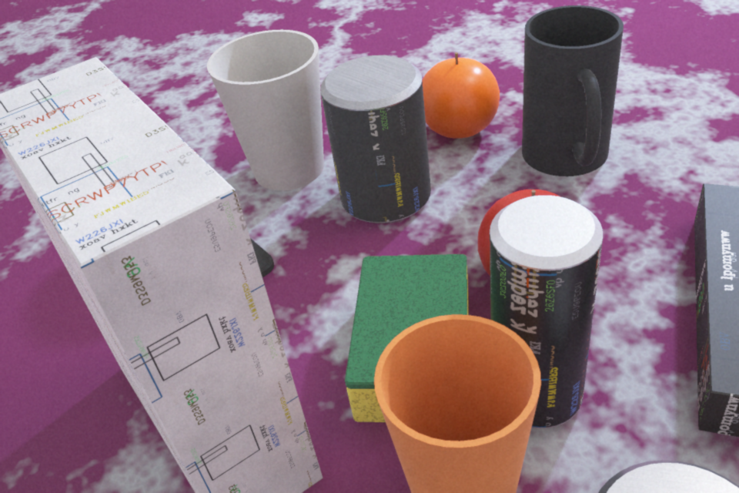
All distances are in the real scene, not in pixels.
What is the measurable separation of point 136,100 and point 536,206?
0.198 metres

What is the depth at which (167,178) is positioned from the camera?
0.944 feet

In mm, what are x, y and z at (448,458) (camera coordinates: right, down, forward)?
(33, 88, 305)

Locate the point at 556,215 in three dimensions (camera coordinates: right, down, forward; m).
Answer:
(0.090, -0.015, 0.354)

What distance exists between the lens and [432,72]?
0.622 metres

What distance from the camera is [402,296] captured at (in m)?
0.458

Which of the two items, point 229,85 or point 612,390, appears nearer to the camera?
point 612,390

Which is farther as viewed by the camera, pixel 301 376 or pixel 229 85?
pixel 229 85

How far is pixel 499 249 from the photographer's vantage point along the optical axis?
346 millimetres

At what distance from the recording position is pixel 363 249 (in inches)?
21.83

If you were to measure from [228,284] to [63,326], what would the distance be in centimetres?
28.8

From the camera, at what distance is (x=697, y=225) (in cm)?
51.5

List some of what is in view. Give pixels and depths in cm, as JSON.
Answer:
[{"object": "can", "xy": [548, 293], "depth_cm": 34.3}, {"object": "mug", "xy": [567, 87], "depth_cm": 53.8}]

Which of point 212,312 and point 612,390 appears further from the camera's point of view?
point 612,390

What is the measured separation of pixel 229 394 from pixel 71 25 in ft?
2.559

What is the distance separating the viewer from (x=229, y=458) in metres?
0.355

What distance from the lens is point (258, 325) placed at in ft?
1.053

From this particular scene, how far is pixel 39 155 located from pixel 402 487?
0.251m
